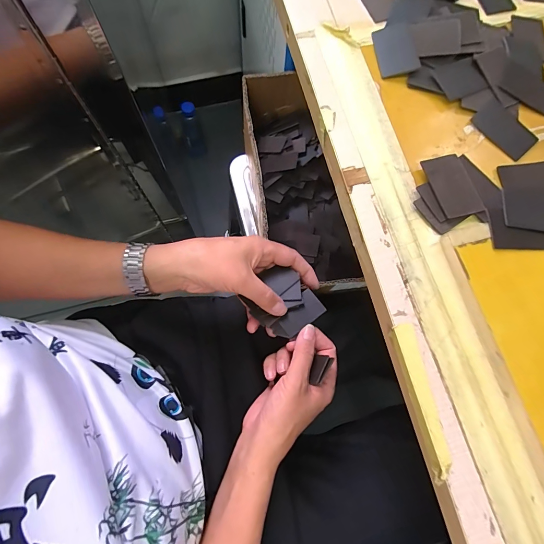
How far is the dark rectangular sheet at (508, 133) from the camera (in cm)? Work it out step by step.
Edge pixels: (480, 107), (526, 152)
Real size: about 5.8 cm
Size in the image = sqrt((526 - 480)^2 + (152 - 107)^2) = 64 px
Focal length: about 320 px
Depth = focal length * real size / size in the image = 320 * 5.8 / 64 = 29.0 cm
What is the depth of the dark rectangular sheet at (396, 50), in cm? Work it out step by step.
Edge pixels: (388, 25), (401, 75)
Real size: about 5.0 cm
Size in the image = sqrt((401 - 388)^2 + (75 - 25)^2) = 52 px
Depth = focal length * real size / size in the image = 320 * 5.0 / 52 = 30.8 cm
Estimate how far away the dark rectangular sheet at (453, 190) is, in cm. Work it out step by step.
Edge pixels: (438, 157), (467, 215)
Real size: about 5.4 cm
Size in the image = sqrt((467 - 438)^2 + (215 - 157)^2) = 65 px
Depth = focal length * real size / size in the image = 320 * 5.4 / 65 = 26.6 cm
